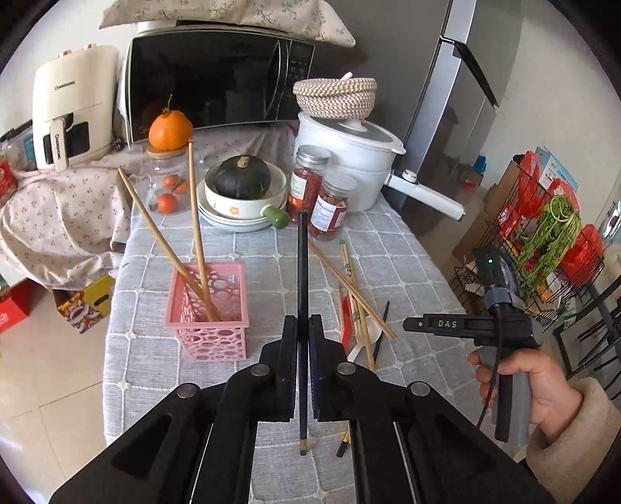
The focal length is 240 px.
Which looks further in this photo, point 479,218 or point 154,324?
point 479,218

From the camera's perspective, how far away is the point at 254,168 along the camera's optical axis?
0.383m

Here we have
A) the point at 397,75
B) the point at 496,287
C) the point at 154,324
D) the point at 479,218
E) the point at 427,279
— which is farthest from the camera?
the point at 479,218

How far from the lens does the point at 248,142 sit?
1.995 ft

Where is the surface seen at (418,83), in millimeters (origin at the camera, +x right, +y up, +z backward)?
(310, 481, -453)

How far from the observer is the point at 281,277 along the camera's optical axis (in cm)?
37.1

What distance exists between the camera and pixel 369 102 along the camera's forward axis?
0.387 metres

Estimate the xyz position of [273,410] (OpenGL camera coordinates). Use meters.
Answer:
(-0.010, -0.048, -0.066)

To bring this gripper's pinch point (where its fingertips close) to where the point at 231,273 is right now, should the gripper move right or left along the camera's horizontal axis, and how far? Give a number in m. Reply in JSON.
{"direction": "left", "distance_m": 0.077}

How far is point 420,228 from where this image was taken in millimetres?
1056

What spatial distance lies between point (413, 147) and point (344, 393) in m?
0.677

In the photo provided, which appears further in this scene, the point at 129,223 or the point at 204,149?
the point at 204,149

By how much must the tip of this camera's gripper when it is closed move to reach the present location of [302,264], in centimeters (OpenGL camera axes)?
(-0.1, 3.3, -2.2)

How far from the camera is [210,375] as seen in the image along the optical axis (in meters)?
0.245

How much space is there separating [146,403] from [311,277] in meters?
0.306

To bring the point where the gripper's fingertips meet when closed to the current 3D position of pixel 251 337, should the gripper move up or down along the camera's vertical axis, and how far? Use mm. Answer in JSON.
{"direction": "down", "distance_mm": 63}

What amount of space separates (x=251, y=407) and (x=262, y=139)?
70.4cm

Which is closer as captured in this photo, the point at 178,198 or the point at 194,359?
the point at 194,359

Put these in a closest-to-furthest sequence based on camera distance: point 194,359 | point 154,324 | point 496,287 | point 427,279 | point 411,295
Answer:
point 496,287, point 194,359, point 154,324, point 411,295, point 427,279

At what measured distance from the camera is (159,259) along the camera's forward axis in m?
0.336

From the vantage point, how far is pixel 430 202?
0.491 m

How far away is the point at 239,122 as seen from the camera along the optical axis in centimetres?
51.6

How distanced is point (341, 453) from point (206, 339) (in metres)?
0.196

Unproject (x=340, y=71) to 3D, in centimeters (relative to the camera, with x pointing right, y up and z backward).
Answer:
(12.4, 63.4, -59.7)

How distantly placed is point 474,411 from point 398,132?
2.264 feet

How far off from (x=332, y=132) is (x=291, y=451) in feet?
1.587

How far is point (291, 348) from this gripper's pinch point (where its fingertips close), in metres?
0.039
